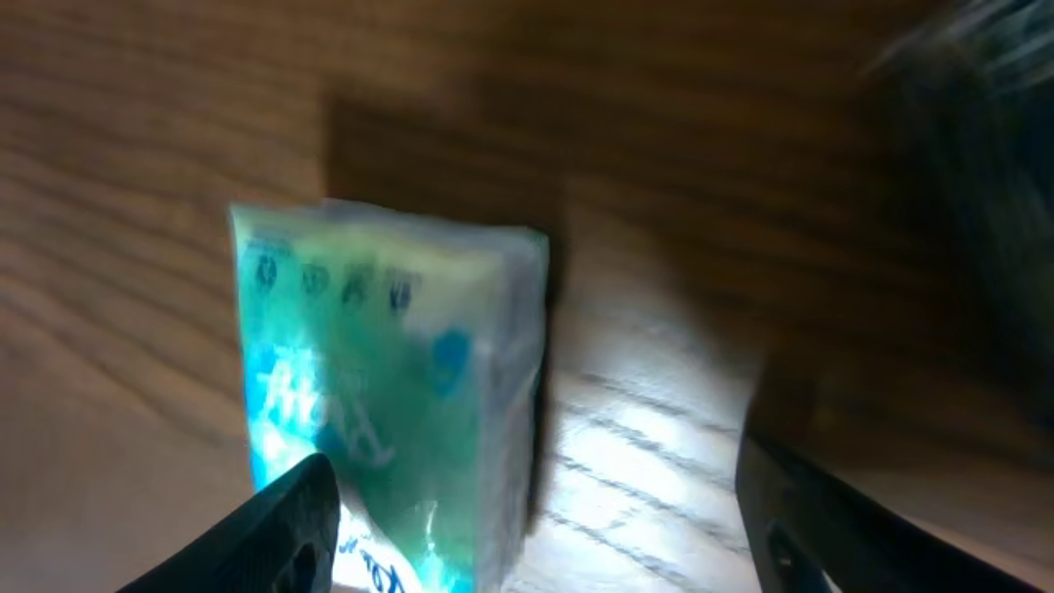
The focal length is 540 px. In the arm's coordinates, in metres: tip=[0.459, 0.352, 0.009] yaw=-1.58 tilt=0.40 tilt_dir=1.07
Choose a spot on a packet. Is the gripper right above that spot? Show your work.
Packet: at (392, 310)
Where the gripper would land: (521, 489)
Gap right in the image ≈ -0.014 m
Gap up in the image ≈ 0.035 m
Image right, in the arm's axes = (cos(yaw), sin(yaw)) = (cos(-1.58), sin(-1.58)) = (-0.009, -1.000)
Image up, in the arm's axes = (-sin(yaw), cos(yaw)) = (1.000, -0.009)
Move = gap right × image right + gap up × image up = -0.014 × (-0.009, -1.000) + 0.035 × (1.000, -0.009) = (0.035, 0.014) m
New position = tip + move = (0.459, 0.352) + (0.035, 0.014) = (0.494, 0.366) m
Distance to move = √(0.035² + 0.014²) = 0.038 m
Lined up (within 0.02 m)? 0.038 ≥ 0.02, so no
